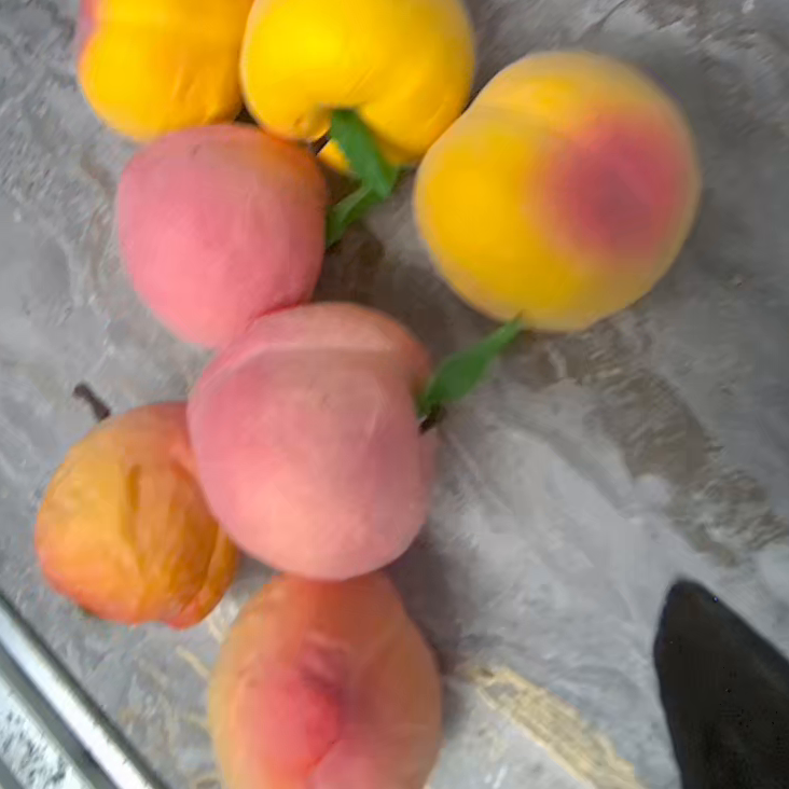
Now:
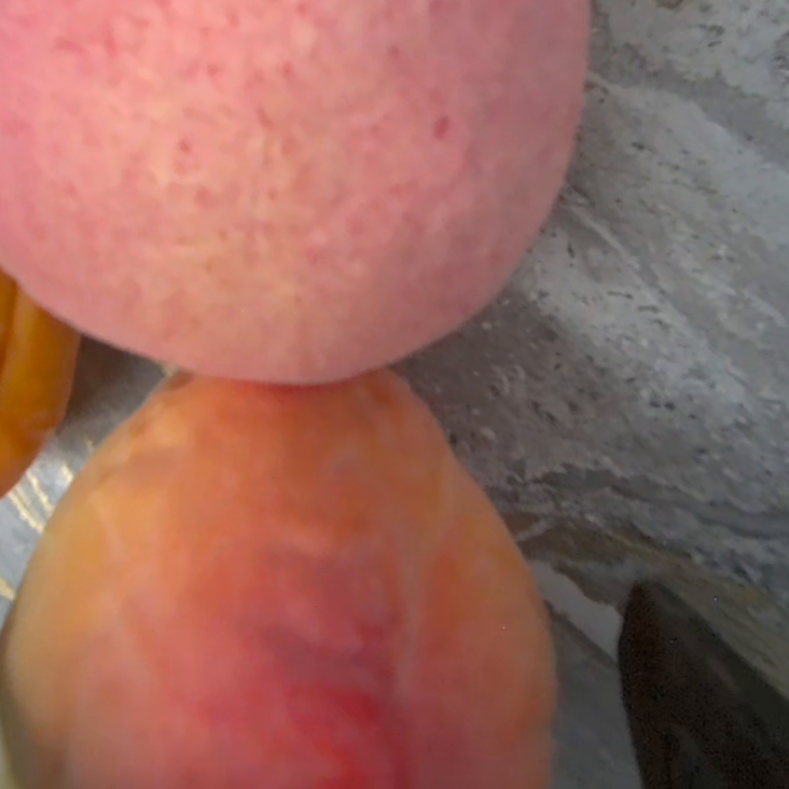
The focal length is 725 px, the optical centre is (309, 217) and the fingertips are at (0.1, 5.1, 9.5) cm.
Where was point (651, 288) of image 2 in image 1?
[524, 539]
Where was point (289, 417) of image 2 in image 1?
[322, 592]
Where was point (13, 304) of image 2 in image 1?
[218, 526]
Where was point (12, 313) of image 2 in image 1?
[217, 530]
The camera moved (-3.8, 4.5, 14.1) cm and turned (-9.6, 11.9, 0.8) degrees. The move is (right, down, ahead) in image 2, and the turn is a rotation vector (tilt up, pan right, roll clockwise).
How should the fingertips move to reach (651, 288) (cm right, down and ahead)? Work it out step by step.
Same point in image 1: (524, 539)
Lens distortion: small
Corrected for the turn = (524, 539) rotated by (9.6, -11.9, -0.8) degrees = (363, 391)
Disparity in x = 363 - 651 = -288 px
Pixels from centre = 363 - 309 = 54 px
Depth = (focal length * move right - pixels from centre * move ahead) / disparity = (725 * (-3.8) - 54 * 14.1) / (-288) = (-2755 - 761.4) / (-288) = -3516.4 / (-288) = 12.2 cm
Right of the camera = (x - centre x) * depth / focal length = (651 - 309) * 12.2 / 725 = 5.8 cm
Down from the camera = (y - centre y) * depth / focal length = (288 - 217) * 12.2 / 725 = 1.2 cm
Offset = (right, down, depth) - fingertips = (5.8, 1.2, 12.2) - (0.1, 5.1, 9.5) = (5.7, -3.9, 2.7) cm
If I closed now, would that point be between the fingertips? no
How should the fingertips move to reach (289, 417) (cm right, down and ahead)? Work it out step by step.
Same point in image 1: (322, 592)
Lens distortion: small
Corrected for the turn = (322, 592) rotated by (9.6, -11.9, -0.8) degrees = (178, 454)
Disparity in x = 178 - 289 = -111 px
Pixels from centre = 178 - 309 = -131 px
Depth = (focal length * move right - pixels from centre * move ahead) / disparity = (725 * (-3.8) - (-131) * 14.1) / (-111) = (-2755 - (-1847.1)) / (-111) = -907.9 / (-111) = 8.2 cm
Right of the camera ~ -0.2 cm
Down from the camera ~ 2.1 cm
Offset = (right, down, depth) - fingertips = (-0.2, 2.1, 8.2) - (0.1, 5.1, 9.5) = (-0.3, -3.0, -1.3) cm
If I closed now, would that point be between the fingertips? no
